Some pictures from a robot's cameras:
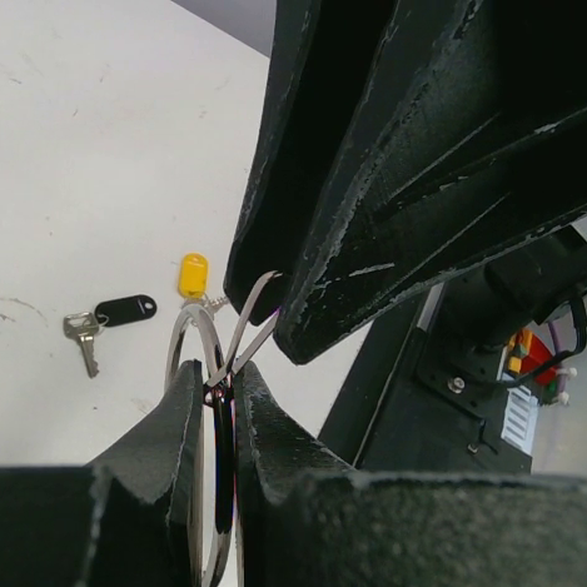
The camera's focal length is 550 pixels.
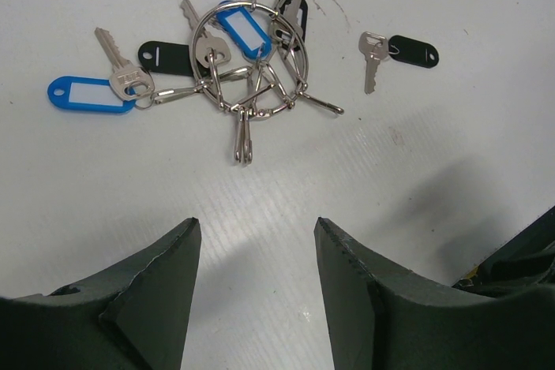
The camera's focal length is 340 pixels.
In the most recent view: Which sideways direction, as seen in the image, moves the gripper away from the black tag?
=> Left
